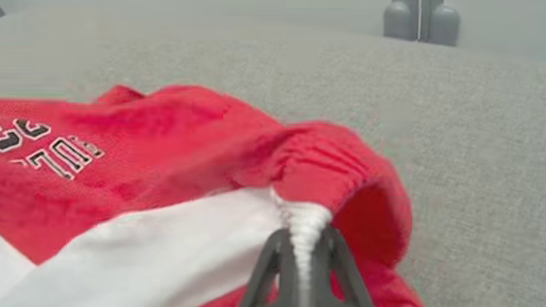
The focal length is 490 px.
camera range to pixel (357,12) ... 76.4 cm
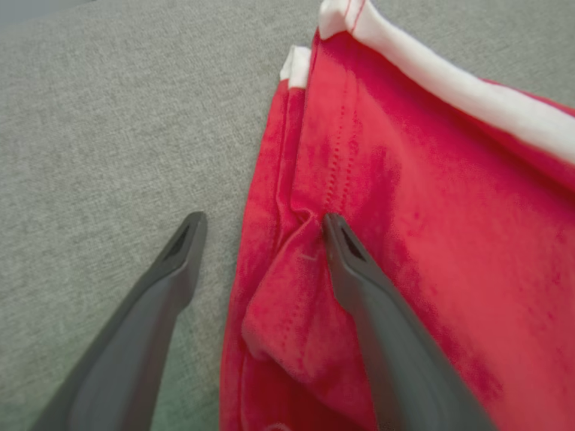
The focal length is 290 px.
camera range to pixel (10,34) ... 11.4 cm
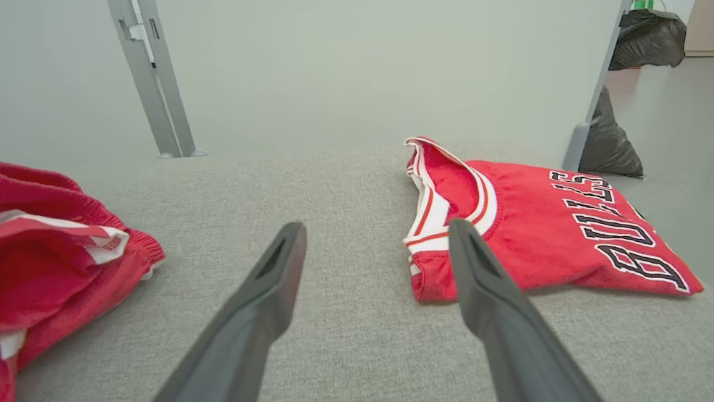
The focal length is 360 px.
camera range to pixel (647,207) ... 108.6 cm
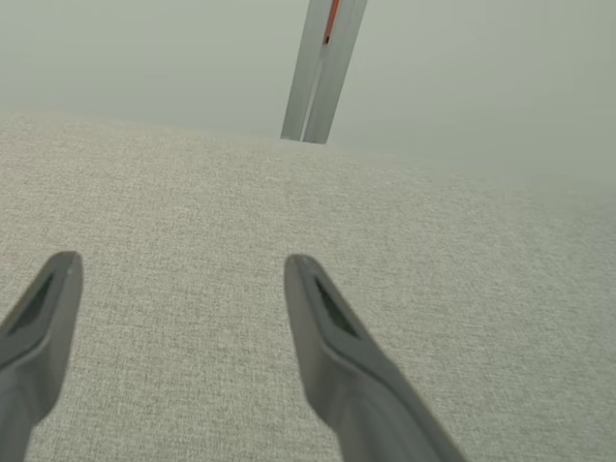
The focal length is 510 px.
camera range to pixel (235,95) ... 78.2 cm
